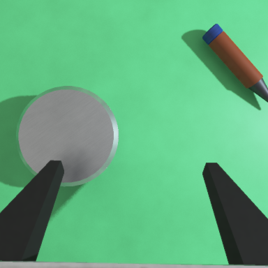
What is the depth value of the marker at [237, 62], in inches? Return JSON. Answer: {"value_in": 8.0}
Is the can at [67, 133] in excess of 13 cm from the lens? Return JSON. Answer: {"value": true}
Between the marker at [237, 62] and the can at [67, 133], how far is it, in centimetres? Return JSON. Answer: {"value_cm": 17.4}
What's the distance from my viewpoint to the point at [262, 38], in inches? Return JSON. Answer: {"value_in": 8.8}
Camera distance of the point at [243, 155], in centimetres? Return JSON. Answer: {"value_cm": 21.8}
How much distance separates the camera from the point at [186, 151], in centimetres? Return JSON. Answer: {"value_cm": 21.3}
